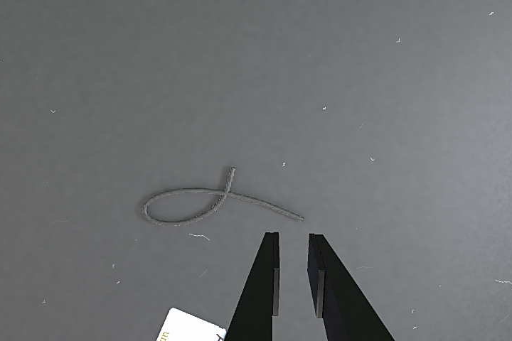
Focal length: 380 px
- From the end effector's own viewpoint, up or down to point at the spot at [239, 6]?
- up
- Is the target, the spot at [38, 203], left or right of where the fingers are?
- left
- Tell me which way, left or right, the TCP should go for the spot at [239, 6].
- left
- Along the tool's pointing axis, how far past the tip is the spot at [239, 6]? Use metres. A rough figure will do.
- roughly 0.15 m
- In the approach direction, what's the distance between the fingertips and the spot at [38, 203]? Use metres. A rough figure will do.
- roughly 0.15 m
